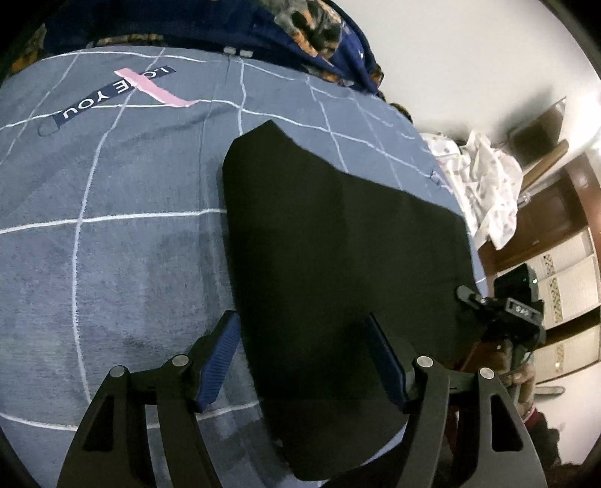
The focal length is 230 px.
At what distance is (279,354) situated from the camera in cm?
11.8

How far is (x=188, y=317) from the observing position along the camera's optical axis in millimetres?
119

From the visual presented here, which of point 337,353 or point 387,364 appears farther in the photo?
point 337,353

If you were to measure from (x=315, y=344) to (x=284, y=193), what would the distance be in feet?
0.314

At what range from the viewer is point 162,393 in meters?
0.054

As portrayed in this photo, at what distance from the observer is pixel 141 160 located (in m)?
0.129

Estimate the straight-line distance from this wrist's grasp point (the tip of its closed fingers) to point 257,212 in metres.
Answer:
0.066

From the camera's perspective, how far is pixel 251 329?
0.416ft

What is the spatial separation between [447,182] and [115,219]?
2.304ft

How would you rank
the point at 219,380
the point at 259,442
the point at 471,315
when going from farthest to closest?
the point at 471,315 > the point at 259,442 > the point at 219,380

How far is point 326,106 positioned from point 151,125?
0.258m

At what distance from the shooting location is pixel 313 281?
13.5 cm

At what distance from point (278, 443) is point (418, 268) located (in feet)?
0.606

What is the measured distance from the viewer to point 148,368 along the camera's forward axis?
0.095 meters

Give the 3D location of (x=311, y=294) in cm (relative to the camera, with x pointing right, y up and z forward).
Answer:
(0.6, -2.3, 13.2)

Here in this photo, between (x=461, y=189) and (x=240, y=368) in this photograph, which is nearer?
(x=240, y=368)

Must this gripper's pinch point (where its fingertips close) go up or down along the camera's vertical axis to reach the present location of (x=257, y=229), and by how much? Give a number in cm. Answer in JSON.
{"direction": "up", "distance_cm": 4.9}

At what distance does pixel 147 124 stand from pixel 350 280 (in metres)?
0.204

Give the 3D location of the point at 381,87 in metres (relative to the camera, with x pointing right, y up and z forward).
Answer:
(0.257, 0.536, 0.565)

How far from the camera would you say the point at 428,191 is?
401 mm

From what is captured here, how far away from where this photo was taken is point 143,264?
0.371ft

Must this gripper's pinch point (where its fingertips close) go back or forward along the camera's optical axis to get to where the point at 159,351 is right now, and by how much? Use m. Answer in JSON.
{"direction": "back", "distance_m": 0.028}

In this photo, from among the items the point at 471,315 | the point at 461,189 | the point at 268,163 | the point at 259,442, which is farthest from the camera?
the point at 461,189

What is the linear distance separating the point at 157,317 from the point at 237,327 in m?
0.049

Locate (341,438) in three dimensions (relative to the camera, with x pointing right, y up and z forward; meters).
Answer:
(0.024, -0.110, 0.104)

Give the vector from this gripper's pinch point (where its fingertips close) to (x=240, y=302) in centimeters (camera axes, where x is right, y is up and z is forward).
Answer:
(-3.7, 0.5, 0.6)

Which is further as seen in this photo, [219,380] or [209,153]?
[209,153]
